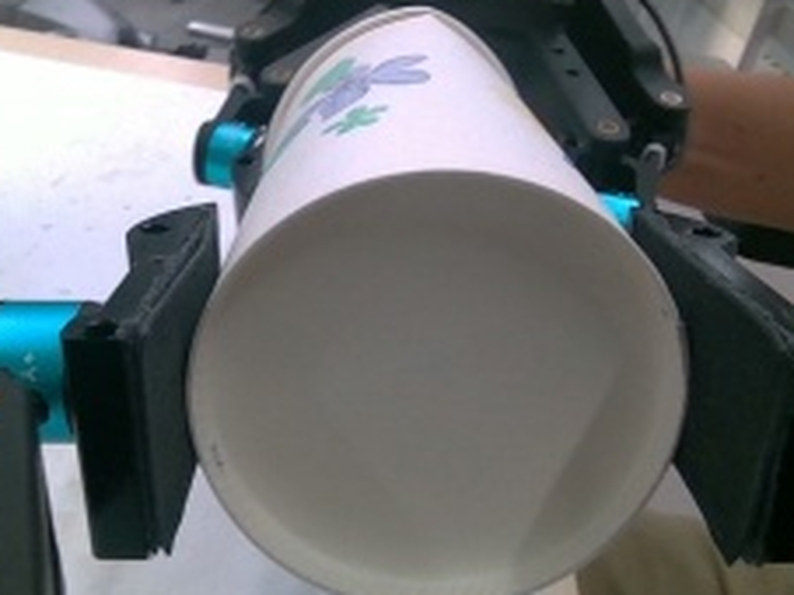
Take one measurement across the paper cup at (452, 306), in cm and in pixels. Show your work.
Actual size ≈ 5.1 cm
Edges: (214, 487), (593, 200)
Size in pixels = sqrt((593 - 214)^2 + (487 - 200)^2) = 475 px
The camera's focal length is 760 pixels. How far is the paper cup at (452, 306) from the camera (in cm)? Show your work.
Depth = focal length * actual size / size in pixels = 760 * 5.1 / 475 = 8.2 cm
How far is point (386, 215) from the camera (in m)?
0.077
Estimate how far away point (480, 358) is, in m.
0.081
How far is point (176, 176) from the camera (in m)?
0.439
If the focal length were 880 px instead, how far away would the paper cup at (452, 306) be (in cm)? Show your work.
Depth = focal length * actual size / size in pixels = 880 * 5.1 / 475 = 9.4 cm
